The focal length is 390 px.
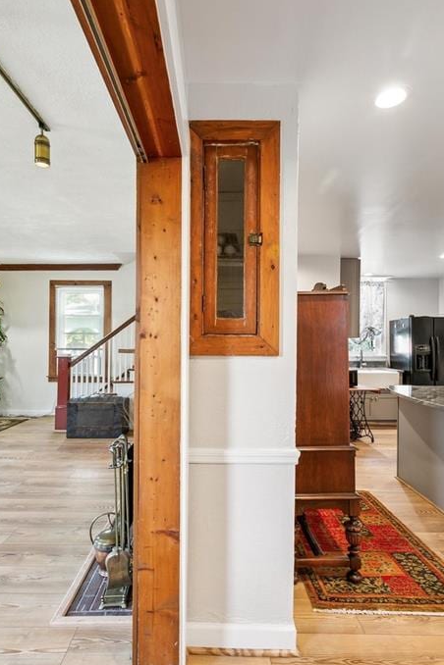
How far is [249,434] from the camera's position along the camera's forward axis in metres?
1.70

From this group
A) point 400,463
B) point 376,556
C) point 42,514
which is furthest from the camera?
point 400,463

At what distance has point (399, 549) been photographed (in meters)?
2.52

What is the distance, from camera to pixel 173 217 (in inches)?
58.5

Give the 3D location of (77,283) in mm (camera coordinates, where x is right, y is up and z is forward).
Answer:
(-2532, 844, 6832)

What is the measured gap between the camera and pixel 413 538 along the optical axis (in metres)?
2.66

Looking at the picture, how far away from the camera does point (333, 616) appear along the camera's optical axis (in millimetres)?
1888

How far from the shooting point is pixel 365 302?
6970mm

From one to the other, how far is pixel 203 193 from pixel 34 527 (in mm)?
2561

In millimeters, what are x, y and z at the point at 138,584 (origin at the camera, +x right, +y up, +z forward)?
(-322, -965, 1463)

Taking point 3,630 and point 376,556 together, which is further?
point 376,556

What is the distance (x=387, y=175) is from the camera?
9.31ft

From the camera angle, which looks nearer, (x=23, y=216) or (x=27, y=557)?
(x=27, y=557)

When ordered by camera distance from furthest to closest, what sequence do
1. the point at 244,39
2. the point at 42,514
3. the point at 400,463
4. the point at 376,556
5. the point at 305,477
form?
1. the point at 400,463
2. the point at 42,514
3. the point at 376,556
4. the point at 305,477
5. the point at 244,39

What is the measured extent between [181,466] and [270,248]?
987mm

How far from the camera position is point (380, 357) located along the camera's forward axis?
22.5ft

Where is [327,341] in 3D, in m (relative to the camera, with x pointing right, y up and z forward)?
(0.56, -0.05, 2.05)

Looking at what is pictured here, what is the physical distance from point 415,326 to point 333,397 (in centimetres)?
442

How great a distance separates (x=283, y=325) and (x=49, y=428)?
5.25 metres

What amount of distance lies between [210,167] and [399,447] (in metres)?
3.34

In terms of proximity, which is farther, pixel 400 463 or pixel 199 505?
pixel 400 463

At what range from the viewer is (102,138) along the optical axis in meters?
2.71

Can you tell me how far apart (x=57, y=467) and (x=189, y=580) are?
2895mm
